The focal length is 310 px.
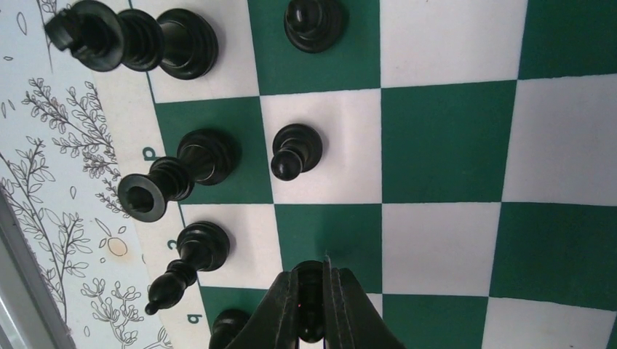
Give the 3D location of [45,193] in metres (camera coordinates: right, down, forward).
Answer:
(-0.108, 0.007, 0.126)

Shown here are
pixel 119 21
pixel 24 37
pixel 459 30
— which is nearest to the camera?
pixel 119 21

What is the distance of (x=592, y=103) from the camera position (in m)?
0.084

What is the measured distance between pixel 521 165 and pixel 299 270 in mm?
74

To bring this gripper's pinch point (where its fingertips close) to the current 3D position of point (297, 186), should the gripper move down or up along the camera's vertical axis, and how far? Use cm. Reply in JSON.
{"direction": "up", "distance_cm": 3.1}

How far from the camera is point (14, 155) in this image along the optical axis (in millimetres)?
122

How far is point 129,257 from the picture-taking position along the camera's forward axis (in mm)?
131

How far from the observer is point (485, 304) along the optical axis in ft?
0.364

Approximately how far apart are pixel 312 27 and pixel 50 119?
10.6cm

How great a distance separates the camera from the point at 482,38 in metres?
0.083

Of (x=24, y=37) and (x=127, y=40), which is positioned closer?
(x=127, y=40)

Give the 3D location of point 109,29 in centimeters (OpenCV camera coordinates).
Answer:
(-3.9, -2.9, 6.0)

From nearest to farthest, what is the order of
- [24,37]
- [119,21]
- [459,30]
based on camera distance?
[119,21], [459,30], [24,37]

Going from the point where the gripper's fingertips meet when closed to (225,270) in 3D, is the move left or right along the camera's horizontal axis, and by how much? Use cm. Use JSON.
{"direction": "left", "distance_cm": 3.5}

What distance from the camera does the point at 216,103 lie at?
10.0cm

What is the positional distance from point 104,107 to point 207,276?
74 mm

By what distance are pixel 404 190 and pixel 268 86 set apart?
0.054 metres

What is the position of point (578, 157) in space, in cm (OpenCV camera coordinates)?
(7.8, -0.6, 8.9)

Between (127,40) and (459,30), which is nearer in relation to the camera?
(127,40)

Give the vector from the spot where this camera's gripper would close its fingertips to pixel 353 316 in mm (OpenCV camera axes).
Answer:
(7, -5, -31)

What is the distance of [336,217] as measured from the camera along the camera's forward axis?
10.8 centimetres

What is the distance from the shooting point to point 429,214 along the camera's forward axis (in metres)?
0.103

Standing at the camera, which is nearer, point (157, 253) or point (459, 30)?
point (459, 30)

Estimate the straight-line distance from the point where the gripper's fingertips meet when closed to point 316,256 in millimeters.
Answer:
20

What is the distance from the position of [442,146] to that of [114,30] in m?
0.088

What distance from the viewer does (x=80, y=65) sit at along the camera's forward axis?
0.342ft

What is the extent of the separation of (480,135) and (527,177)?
0.065 ft
